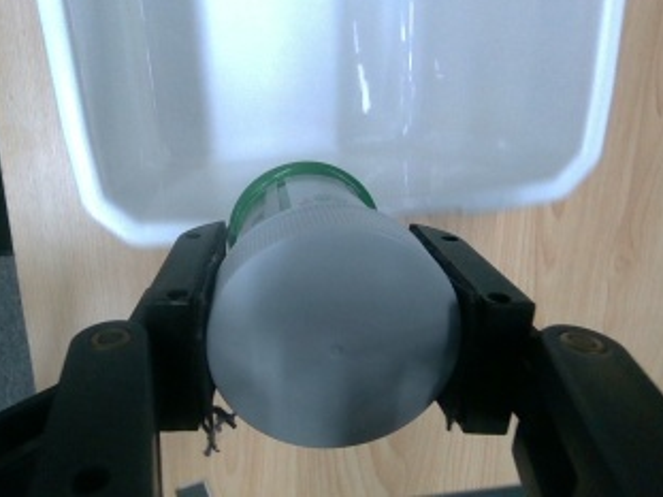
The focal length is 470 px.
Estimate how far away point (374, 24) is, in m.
0.260
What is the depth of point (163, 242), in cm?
27.8
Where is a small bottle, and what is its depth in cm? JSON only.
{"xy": [335, 321], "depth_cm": 7.4}
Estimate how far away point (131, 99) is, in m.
0.254
